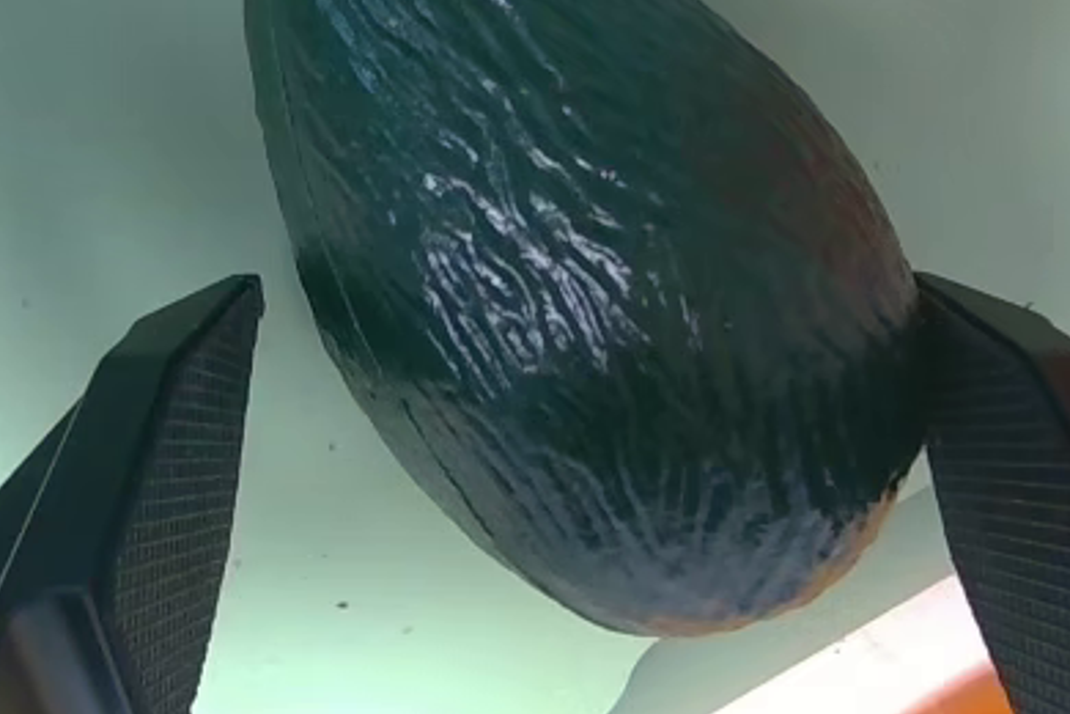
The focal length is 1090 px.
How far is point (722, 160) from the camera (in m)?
0.098
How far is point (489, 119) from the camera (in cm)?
9.6
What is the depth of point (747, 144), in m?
0.100
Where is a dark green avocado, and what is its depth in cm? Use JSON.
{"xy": [572, 303], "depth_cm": 9.7}
